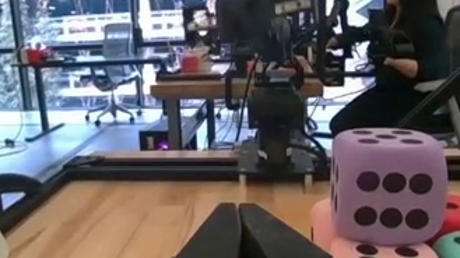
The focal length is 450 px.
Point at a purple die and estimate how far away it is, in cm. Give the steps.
Location: (387, 161)
Endpoints: (332, 186), (446, 186)
Span in pixels = 446 - 332 = 114 px
Physical span: about 8.5 cm
Distance from the camera = focal length * physical span / span in pixels = 450 * 8.5 / 114 = 33.6 cm
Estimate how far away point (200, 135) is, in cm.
302.1
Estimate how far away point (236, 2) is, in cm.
55.6
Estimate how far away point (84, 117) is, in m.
4.803
